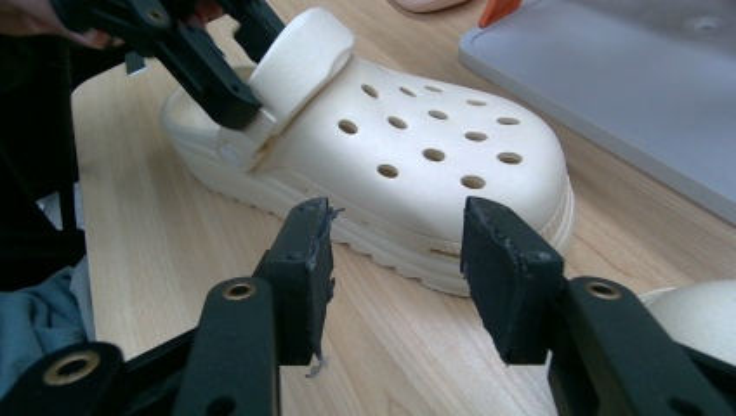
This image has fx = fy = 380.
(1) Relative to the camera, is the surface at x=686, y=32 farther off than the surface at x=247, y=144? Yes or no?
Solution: Yes.
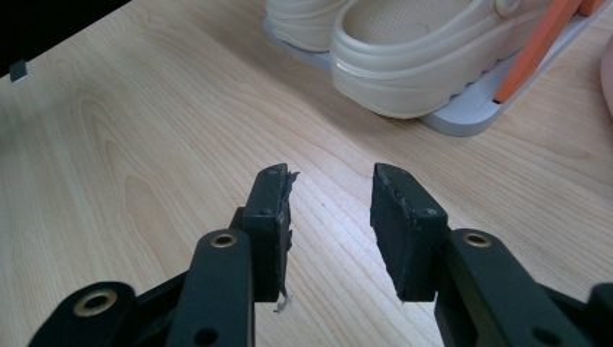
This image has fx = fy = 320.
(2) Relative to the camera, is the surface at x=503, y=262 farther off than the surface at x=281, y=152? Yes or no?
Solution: No.
